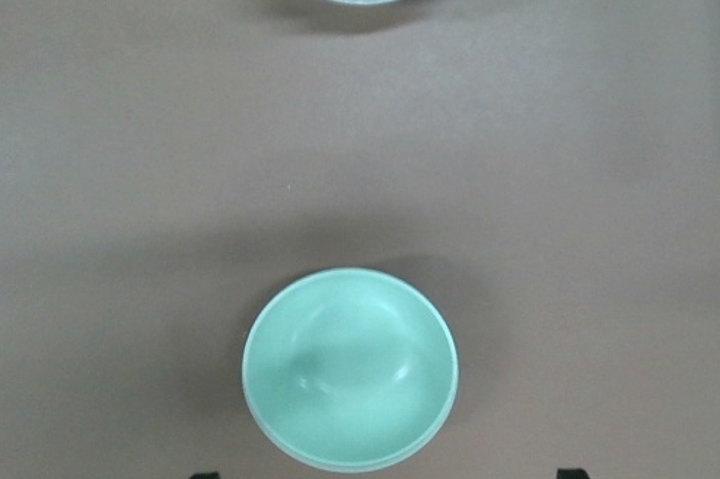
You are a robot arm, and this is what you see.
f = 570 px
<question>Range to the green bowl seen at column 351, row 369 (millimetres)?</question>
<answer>393 millimetres</answer>
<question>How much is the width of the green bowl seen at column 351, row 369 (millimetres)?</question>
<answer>139 millimetres</answer>
